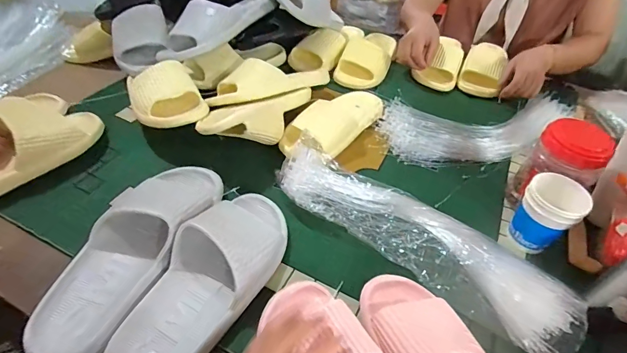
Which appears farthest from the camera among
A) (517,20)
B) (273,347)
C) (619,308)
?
(517,20)

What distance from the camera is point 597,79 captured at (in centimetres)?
122.1

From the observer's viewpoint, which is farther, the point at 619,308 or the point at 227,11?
the point at 227,11

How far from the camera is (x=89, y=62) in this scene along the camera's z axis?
856mm

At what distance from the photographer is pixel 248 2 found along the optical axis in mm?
820

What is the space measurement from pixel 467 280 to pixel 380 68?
53.3 cm

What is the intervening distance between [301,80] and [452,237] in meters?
0.401

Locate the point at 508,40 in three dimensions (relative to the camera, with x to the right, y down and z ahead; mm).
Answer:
(527, -366, 1005)

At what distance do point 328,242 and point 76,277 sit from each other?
0.303 meters

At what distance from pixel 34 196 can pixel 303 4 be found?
0.588 m

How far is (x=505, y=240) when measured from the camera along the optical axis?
554 millimetres

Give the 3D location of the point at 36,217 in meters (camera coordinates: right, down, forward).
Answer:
(-0.387, 0.058, 0.520)

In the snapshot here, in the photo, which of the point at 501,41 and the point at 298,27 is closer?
the point at 298,27

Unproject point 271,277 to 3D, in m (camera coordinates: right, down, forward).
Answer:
(-0.052, 0.126, 0.463)

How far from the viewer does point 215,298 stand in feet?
1.362

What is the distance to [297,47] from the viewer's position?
2.826ft

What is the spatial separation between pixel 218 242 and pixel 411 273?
9.71 inches

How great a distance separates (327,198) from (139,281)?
257 millimetres

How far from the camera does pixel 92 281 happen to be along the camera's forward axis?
420 mm

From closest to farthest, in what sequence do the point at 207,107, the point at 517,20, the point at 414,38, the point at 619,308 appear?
1. the point at 619,308
2. the point at 207,107
3. the point at 414,38
4. the point at 517,20

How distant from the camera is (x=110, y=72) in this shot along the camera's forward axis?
0.928 m

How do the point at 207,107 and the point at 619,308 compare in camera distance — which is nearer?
the point at 619,308

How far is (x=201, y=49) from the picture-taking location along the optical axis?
27.14 inches
